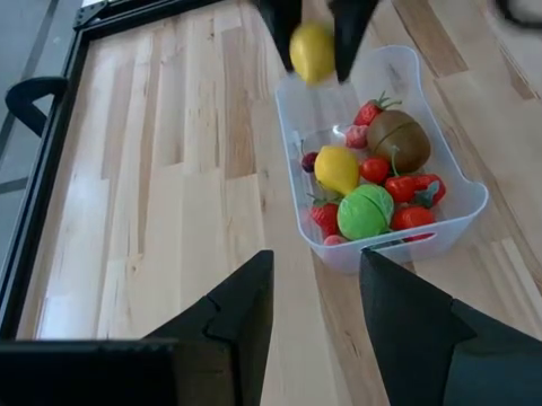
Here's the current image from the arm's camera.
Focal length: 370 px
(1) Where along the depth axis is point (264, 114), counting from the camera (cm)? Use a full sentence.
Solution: Point (264, 114) sits 45.3cm from the camera.
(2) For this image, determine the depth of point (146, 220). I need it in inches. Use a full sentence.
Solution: Point (146, 220) lies at roughly 16.4in from the camera.
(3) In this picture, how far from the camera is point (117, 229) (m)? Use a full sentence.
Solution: Seen from the camera, point (117, 229) lies at a depth of 0.421m.
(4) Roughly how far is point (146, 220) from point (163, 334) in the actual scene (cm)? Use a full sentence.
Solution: Measured in 3D, the distance from point (146, 220) to point (163, 334) is 37.6cm.
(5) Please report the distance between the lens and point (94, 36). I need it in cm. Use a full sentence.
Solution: Point (94, 36) sits 64.4cm from the camera.
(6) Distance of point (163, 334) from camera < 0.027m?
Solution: no
